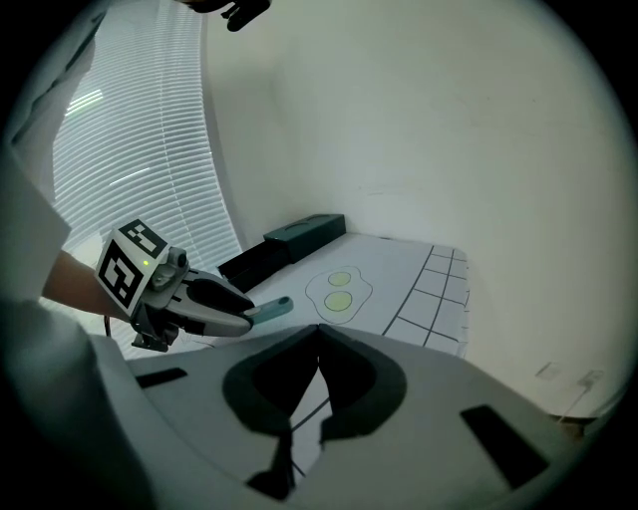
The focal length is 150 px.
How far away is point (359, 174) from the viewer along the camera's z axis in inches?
15.49

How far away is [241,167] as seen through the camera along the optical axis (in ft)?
1.518

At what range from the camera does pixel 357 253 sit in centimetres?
37.2

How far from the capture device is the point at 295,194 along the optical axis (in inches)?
24.54

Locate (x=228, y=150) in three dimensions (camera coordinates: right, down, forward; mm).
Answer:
(-318, -357, 418)

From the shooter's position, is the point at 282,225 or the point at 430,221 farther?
the point at 282,225

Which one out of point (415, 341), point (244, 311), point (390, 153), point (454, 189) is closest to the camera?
point (415, 341)

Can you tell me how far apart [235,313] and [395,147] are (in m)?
0.447

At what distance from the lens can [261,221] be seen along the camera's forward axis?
55.7cm

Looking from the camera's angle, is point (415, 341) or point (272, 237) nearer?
point (415, 341)

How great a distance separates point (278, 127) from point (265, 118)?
0.067 m

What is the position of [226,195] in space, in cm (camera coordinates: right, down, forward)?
(-32.4, -20.0, 45.6)

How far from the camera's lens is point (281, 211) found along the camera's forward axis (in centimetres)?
60.1

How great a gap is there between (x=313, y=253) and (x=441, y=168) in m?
0.376

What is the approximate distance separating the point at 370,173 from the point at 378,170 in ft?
0.082

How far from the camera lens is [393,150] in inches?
11.77

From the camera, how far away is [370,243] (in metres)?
0.405

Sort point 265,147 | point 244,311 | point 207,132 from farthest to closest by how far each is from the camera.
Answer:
point 265,147 → point 207,132 → point 244,311

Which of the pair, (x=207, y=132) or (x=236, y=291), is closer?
(x=236, y=291)

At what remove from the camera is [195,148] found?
1.178ft

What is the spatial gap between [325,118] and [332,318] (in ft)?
1.757

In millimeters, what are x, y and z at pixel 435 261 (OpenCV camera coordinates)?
(238, 17, 268)

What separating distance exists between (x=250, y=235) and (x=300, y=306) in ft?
1.318
